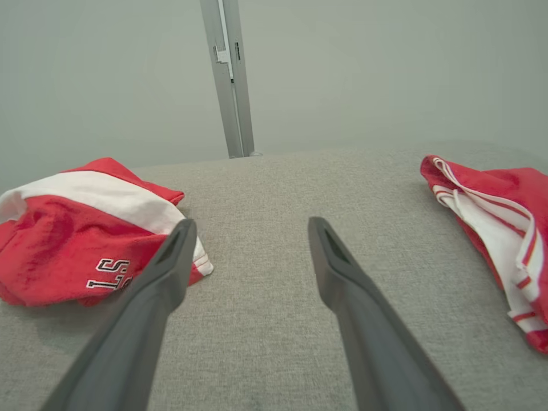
Could you figure out which of the point at (400,21) and the garment at (83,234) is farther away? -> the point at (400,21)
What's the distance between the point at (174,388) and the garment at (83,234)? Roughly is fine. Write numbers in words. -> twelve centimetres
Say the depth of the point at (126,87). Roughly is fine. Write numbers in words. -> sixty centimetres
Where along the depth axis is the point at (394,365), counting from the camera? Roughly is fine. Write numbers in words. -> six centimetres
What is the direct line distance between the point at (484,162) and the point at (126,87)? Roughly is fine. Write numbers in words. -> sixty-seven centimetres
Which one is more distant from the lens: the point at (132,35) or the point at (484,162)? -> the point at (132,35)
Is the separation between the point at (172,264) and the camera under 10 centimetres? -> yes
